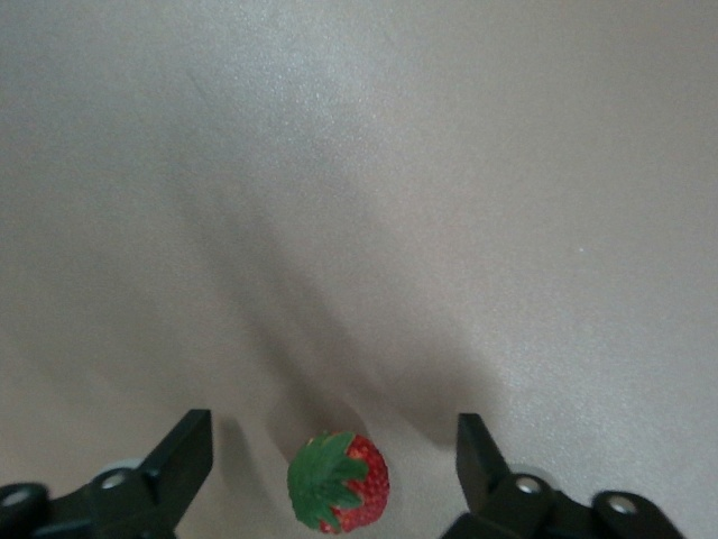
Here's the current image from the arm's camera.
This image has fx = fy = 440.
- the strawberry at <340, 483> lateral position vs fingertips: Right 0.4 cm.
